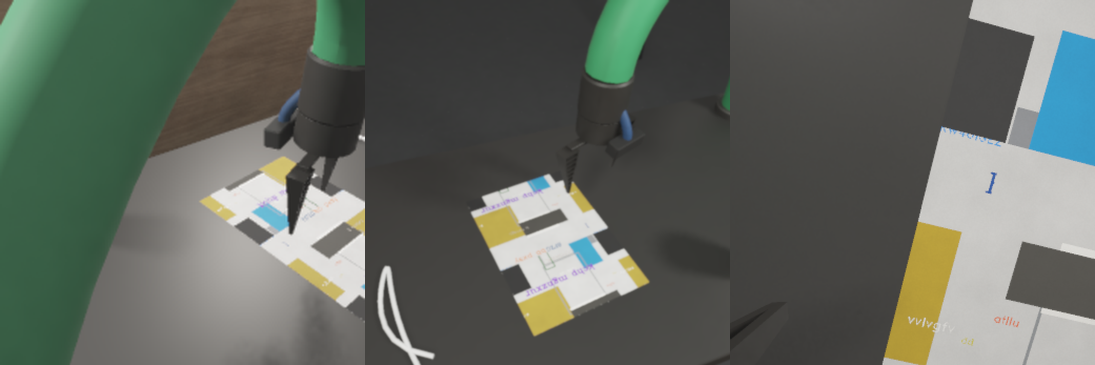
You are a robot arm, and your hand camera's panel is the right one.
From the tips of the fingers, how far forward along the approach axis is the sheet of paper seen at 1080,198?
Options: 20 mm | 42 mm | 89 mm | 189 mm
89 mm
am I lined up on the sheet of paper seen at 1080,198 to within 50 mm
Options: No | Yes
No
